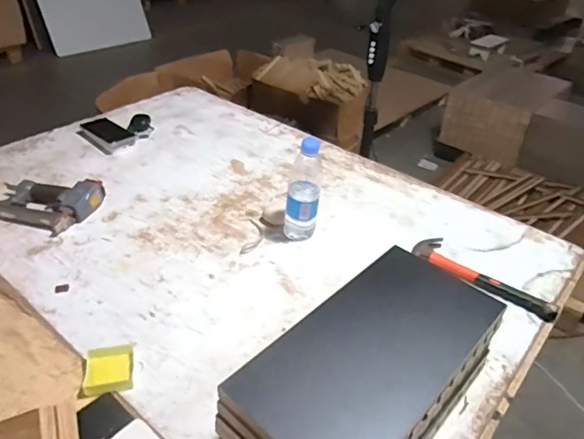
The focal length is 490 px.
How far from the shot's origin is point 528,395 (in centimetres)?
145.2

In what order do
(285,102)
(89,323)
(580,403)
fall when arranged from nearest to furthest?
(89,323)
(580,403)
(285,102)

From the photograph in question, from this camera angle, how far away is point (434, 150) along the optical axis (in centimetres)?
280.1

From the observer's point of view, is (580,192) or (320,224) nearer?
(320,224)

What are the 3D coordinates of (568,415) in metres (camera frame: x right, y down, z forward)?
(0.796, 0.564, 1.424)

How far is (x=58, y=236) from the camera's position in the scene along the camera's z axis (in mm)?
941

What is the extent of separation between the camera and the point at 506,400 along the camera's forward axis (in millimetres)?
705

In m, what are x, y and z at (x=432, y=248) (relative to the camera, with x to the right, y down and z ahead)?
(0.268, 0.055, 0.947)

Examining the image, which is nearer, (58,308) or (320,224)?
(58,308)

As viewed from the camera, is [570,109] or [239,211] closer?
[239,211]

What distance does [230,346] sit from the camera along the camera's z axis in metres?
0.767

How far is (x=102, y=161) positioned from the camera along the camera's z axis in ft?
3.823

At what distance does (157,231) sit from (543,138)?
1999 millimetres

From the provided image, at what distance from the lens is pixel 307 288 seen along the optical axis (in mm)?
863

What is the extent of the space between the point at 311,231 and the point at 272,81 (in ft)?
4.592

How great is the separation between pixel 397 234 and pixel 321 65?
1.403 m

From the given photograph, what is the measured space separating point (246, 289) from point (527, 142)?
6.447 feet

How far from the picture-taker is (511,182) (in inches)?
89.71

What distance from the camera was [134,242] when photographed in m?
0.944

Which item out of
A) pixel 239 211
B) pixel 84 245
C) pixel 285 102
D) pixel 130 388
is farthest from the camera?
pixel 285 102

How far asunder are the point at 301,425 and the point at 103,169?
2.751 ft

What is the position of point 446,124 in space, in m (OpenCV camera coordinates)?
(0.790, -0.487, 2.530)

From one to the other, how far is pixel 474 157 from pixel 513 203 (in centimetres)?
33.7
